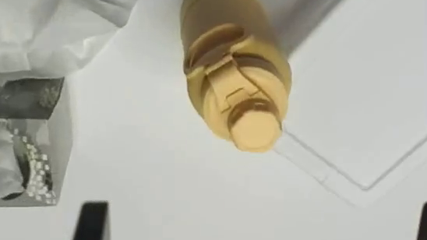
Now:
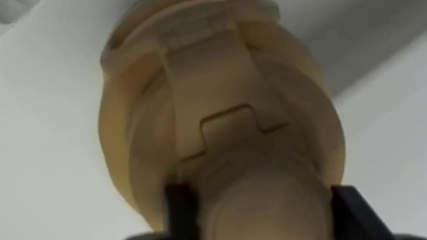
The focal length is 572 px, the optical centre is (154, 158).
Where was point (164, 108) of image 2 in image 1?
[214, 94]
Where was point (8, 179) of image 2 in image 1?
[139, 105]
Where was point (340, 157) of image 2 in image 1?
[287, 95]
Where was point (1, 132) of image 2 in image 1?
[130, 80]
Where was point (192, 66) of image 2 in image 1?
[221, 78]
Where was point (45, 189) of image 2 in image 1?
[162, 106]
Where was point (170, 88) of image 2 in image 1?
[215, 87]
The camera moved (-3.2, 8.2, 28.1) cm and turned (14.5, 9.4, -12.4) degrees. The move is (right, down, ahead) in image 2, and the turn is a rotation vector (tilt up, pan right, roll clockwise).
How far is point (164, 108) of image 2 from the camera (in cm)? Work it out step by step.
Same point in image 1: (214, 94)
Lens distortion: small
Without the rotation = (214, 94) rotated by (-14.5, -9.4, 12.4) degrees = (117, 243)
Parallax in y = 243 - 108 = 135 px
Pixels from centre = 243 - 158 = 85 px
Depth = (focal length * move down - pixels from centre * move ahead) / parallax = (572 * 8.2 - 85 * 28.1) / 135 = (4690.4 - 2388.5) / 135 = 2301.9 / 135 = 17.1 cm
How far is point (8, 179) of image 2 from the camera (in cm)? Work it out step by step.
Same point in image 1: (139, 105)
Lens distortion: small
Without the rotation = (139, 105) rotated by (-14.5, -9.4, 12.4) degrees = (40, 238)
Parallax in y = 238 - 179 = 59 px
Pixels from centre = 238 - 158 = 80 px
Depth = (focal length * move down - pixels from centre * move ahead) / parallax = (572 * 8.2 - 80 * 28.1) / 59 = (4690.4 - 2248) / 59 = 2442.4 / 59 = 41.4 cm
